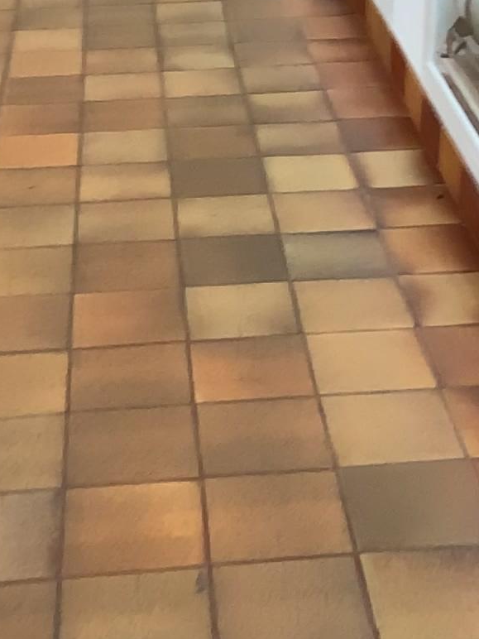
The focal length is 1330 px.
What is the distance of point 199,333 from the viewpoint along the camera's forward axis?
2.90 m

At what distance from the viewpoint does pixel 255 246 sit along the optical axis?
3.26 meters

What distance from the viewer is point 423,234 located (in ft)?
10.8

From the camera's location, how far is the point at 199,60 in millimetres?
4418

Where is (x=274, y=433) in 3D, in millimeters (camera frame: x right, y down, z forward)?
(67, 220, 2568)

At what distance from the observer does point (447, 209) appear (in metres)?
3.43

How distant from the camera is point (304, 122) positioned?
3.94 m

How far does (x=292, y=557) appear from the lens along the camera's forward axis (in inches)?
88.6

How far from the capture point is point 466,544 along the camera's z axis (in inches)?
89.1

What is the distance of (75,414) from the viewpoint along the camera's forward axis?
104 inches

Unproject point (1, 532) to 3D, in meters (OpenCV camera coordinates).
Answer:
(-0.42, 0.37, 2.33)
